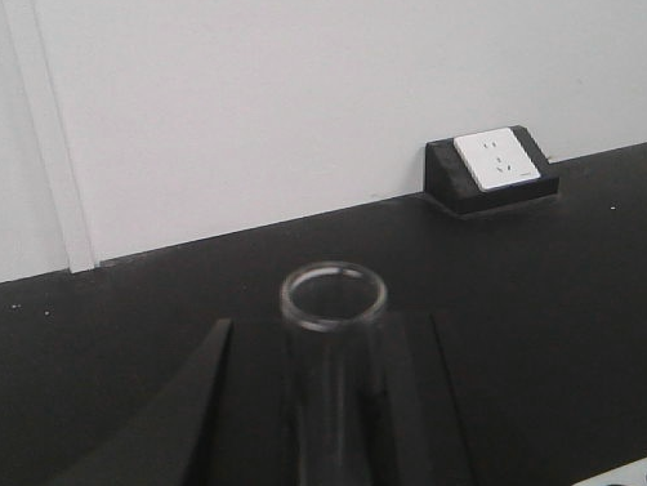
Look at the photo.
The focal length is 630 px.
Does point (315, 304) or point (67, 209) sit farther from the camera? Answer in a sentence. Between point (67, 209) and point (315, 304), the one that lies farther from the camera is point (67, 209).
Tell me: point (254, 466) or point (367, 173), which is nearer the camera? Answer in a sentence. Of point (254, 466) and point (367, 173), the lower depth value goes to point (254, 466).
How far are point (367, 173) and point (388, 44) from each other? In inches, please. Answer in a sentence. Point (367, 173) and point (388, 44) sit about 6.3 in from each other.
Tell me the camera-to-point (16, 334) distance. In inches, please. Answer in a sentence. From where the picture was taken, point (16, 334) is about 23.6 in away.
